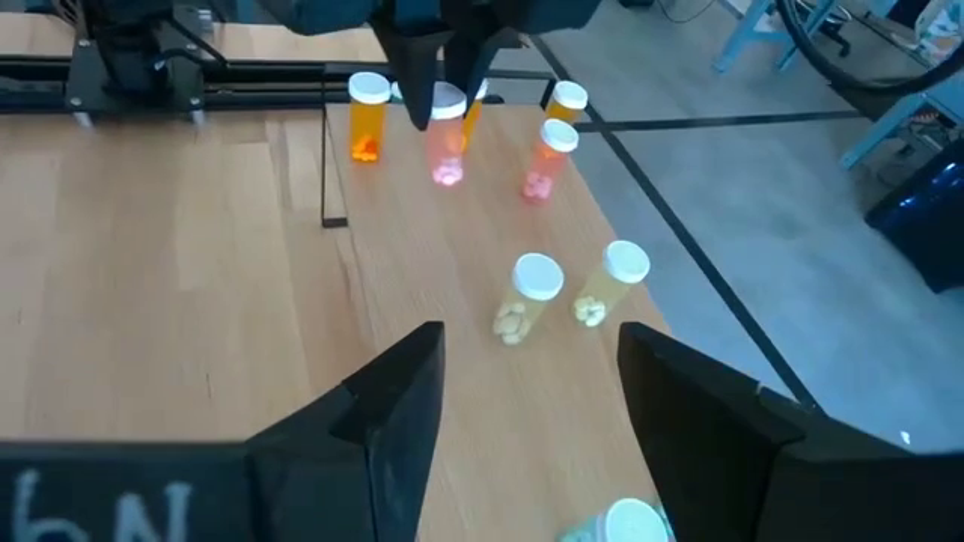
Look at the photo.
The side of the gripper that the white cap at (536, 271) is on is the right.
Distance from the fingertips to the pink bottle at (558, 143): 26 centimeters.
From the viewpoint of this photo, the white cap at (536, 271) is 26 centimeters away.
